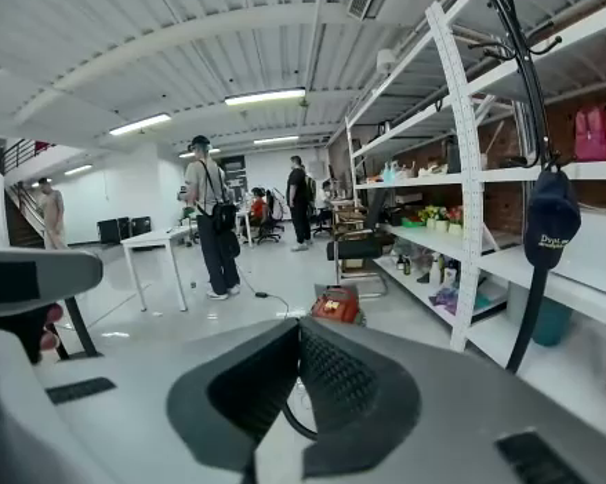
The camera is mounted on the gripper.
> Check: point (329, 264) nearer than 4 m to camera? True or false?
true
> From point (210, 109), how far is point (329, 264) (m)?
3.62
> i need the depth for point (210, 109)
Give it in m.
3.37
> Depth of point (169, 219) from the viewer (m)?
5.16
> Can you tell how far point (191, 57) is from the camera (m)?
1.85
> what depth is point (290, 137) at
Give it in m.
5.13
